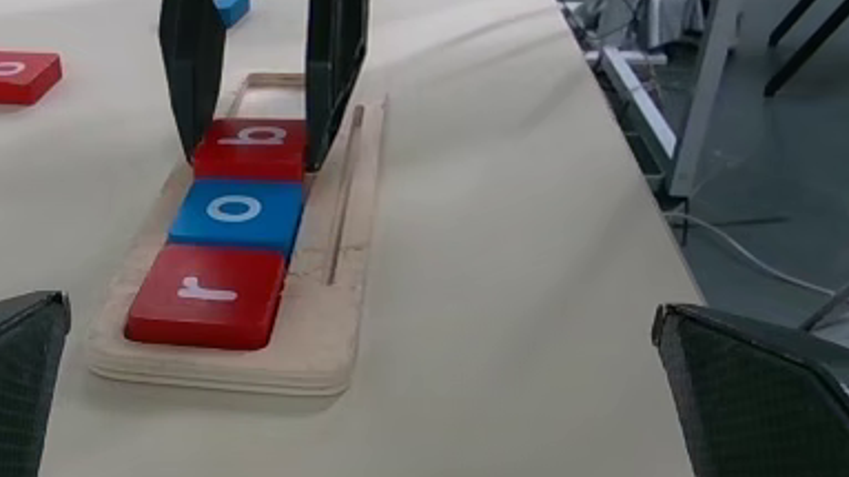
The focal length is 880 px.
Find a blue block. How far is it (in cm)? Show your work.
Pixel: (240, 214)
Opposite edges: (182, 206), (298, 222)
Size in the image = √((298 − 182)² + (222 − 206)²) = 117 px
Real size ≈ 3.0 cm
Depth = focal length × real size ÷ size in the image = 880 × 3.0 ÷ 117 = 22.6 cm
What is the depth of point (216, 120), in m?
0.27
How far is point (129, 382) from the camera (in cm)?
18.4
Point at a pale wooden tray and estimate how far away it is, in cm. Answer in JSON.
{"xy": [309, 358], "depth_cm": 17.9}
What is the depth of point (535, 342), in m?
0.19
